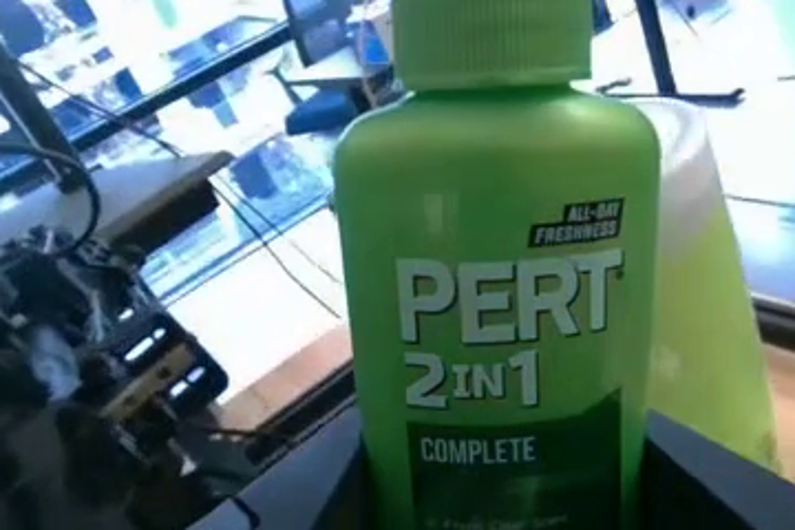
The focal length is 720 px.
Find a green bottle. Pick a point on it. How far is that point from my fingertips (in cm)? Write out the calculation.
Where the fingertips would meet: pixel (507, 433), depth ≈ 10.9 cm
Green bottle: pixel (495, 175), depth ≈ 7.5 cm
Forward = object depth − fingertip depth = 7.5 − 10.9 = -3.4 cm
Right of the fingertips ≈ -0.4 cm
Down from the fingertips ≈ -3.3 cm
Straight-line distance = √(forward² + right² + down²) = √((-3.4)² + (-0.4)² + (-3.3)²) = 4.8 cm
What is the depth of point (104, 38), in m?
3.088
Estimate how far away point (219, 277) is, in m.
3.340
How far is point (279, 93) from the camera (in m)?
3.419
